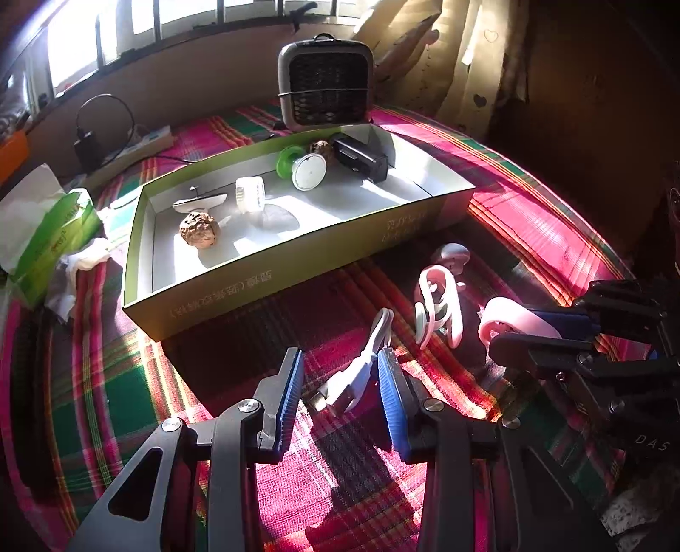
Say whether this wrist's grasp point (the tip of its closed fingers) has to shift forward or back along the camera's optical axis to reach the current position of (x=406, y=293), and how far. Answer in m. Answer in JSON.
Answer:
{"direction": "forward", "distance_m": 0.024}

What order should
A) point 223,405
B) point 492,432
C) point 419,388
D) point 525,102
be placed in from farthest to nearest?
point 525,102 → point 223,405 → point 419,388 → point 492,432

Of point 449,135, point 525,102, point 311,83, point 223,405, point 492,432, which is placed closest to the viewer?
point 492,432

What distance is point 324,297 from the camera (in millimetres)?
151

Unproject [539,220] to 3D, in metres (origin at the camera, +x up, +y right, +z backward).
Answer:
(0.075, 0.219, -0.217)

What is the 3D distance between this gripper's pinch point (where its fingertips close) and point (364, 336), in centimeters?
1.8

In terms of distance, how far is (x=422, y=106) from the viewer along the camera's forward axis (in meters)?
0.610

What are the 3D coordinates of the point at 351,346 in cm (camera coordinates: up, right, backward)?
(-2.9, 0.6, -13.4)

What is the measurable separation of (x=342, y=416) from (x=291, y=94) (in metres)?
0.326

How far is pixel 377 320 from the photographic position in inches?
5.14

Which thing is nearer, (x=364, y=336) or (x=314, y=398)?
(x=314, y=398)

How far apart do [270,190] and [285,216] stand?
4.3 cm

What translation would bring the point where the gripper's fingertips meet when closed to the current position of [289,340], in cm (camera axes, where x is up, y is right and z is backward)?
(0.8, -2.6, -0.4)

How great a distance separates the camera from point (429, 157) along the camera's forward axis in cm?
19.6

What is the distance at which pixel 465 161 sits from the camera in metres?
0.279

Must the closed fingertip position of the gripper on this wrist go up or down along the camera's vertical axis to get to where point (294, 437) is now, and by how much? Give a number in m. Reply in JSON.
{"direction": "down", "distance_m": 0.033}

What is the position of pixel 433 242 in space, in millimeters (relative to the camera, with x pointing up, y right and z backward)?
(35, 69, -183)

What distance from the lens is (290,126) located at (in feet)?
0.926

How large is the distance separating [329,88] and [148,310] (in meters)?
0.299

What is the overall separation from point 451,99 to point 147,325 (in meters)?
0.933

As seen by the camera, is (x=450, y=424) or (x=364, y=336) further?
(x=364, y=336)

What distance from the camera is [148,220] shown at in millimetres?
172

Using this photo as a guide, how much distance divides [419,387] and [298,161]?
17.7 cm

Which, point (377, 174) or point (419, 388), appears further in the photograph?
point (377, 174)

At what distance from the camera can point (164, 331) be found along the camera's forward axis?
120mm

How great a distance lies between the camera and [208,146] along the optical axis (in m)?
0.290

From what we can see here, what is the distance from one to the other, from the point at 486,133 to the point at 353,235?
3.036 ft
